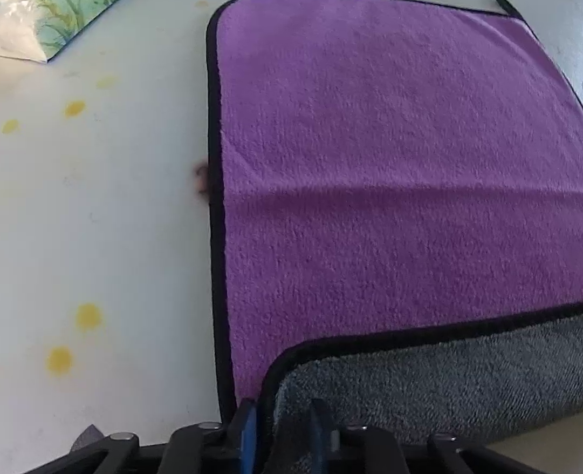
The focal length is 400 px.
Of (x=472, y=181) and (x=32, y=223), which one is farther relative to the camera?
(x=472, y=181)

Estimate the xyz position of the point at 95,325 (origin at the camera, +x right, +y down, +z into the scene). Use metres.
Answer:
(-0.091, 0.038, 0.167)

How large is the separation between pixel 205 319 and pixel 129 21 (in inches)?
9.08

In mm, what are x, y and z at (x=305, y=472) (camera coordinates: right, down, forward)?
(6, 86, 130)

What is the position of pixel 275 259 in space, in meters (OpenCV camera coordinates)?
(-0.007, 0.010, 0.182)

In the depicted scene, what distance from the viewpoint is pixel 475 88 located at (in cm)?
24.3

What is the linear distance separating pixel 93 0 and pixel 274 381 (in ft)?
0.927

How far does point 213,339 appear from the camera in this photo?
0.557ft

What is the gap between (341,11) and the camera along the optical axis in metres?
0.262

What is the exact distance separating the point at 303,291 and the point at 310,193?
5.0 centimetres

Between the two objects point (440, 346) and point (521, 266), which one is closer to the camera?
point (440, 346)

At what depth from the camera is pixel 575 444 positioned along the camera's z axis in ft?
0.525

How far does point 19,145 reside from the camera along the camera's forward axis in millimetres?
205

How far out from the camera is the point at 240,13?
25.4cm

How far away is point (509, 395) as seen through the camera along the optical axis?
0.153 metres

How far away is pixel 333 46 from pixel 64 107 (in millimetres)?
174

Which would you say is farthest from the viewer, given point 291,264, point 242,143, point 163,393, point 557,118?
point 557,118

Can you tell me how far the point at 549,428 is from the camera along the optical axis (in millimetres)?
163

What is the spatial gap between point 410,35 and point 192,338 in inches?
9.79

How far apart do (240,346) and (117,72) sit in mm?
193

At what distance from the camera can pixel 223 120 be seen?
0.697 feet

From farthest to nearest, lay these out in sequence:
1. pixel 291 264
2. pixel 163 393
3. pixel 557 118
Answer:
pixel 557 118 → pixel 291 264 → pixel 163 393

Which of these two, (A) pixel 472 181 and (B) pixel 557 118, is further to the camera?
(B) pixel 557 118
